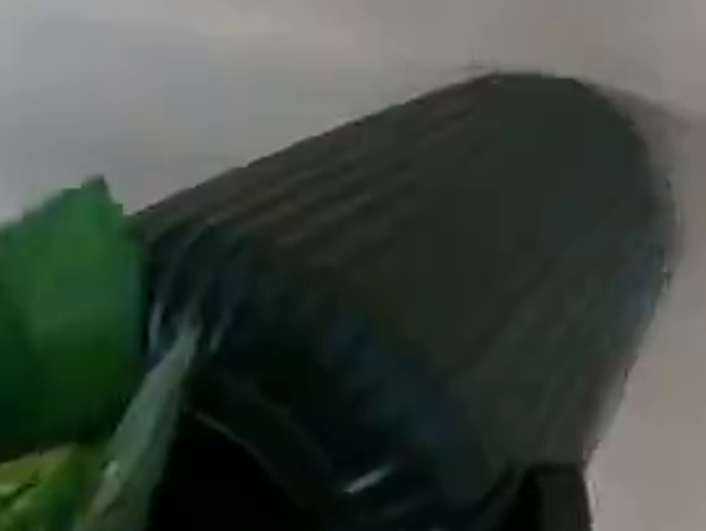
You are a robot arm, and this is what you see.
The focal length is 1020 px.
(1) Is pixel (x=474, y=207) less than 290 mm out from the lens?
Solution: Yes.
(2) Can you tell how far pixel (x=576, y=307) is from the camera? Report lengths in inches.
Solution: Estimated at 7.1 in.
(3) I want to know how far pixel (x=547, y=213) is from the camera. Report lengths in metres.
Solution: Depth: 0.197 m.
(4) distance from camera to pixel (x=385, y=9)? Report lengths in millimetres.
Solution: I'd estimate 321 mm.
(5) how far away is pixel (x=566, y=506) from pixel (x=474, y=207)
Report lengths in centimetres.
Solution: Best guess: 5.9 cm.
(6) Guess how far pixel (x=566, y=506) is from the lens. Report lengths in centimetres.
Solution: About 13.6 cm from the camera.
